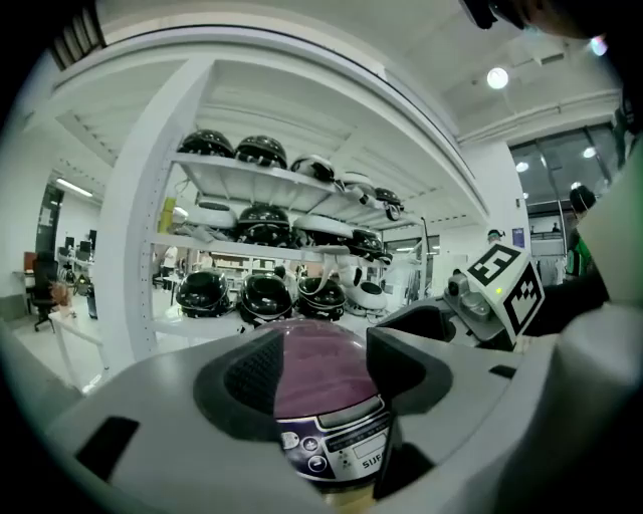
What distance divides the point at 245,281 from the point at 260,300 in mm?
208

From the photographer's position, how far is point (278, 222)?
75.3cm

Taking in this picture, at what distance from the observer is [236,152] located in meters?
0.647

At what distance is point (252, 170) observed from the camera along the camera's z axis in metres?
0.671

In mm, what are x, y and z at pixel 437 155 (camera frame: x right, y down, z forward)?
(1361, -1199, 1370)

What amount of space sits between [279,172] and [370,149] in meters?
1.557

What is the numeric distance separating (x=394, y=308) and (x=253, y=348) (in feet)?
4.436

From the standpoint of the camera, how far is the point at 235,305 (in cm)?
86.3

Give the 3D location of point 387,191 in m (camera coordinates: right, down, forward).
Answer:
(0.541, -0.544, 1.185)

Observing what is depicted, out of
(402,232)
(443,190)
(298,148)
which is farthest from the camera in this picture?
(402,232)

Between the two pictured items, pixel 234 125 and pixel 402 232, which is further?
pixel 402 232

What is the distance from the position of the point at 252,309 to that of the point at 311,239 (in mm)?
507

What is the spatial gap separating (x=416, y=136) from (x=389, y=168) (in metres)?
0.831

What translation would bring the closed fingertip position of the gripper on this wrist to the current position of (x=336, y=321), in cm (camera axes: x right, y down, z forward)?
(7.1, 37.9, 82.1)

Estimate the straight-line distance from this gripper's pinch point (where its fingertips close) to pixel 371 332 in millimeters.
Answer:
32

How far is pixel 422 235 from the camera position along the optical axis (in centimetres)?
130.0

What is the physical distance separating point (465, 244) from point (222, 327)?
4.794 metres

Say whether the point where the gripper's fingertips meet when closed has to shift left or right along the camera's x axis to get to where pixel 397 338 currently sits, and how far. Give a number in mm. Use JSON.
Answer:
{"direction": "right", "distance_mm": 32}

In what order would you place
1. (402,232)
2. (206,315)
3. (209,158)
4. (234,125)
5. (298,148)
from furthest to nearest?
(402,232), (298,148), (234,125), (206,315), (209,158)

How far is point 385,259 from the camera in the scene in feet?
3.208

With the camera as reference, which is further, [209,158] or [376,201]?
[376,201]

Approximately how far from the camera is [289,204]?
1.222 m

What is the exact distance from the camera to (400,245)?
5.492 meters

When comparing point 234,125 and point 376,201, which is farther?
point 234,125

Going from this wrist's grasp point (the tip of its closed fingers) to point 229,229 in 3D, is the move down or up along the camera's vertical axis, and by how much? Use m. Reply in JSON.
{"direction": "up", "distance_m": 0.187}

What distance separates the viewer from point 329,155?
1879 millimetres

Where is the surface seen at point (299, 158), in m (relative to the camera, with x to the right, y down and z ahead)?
(-0.150, -0.611, 0.856)
